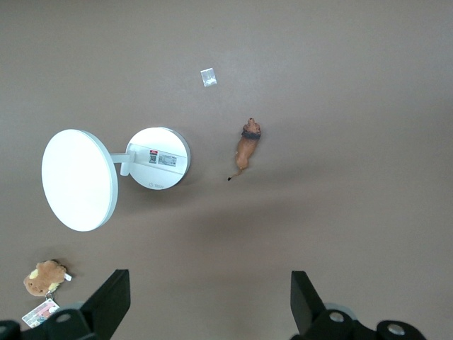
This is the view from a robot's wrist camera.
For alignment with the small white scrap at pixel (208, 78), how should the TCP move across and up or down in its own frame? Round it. left by 3 cm / up by 21 cm
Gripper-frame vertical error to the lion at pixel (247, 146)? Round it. up by 8 cm
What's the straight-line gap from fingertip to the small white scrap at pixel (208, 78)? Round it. 42 cm
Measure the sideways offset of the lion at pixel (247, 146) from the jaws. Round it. right by 4 cm
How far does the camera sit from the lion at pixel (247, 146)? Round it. 49 cm
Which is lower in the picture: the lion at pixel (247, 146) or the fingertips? the fingertips
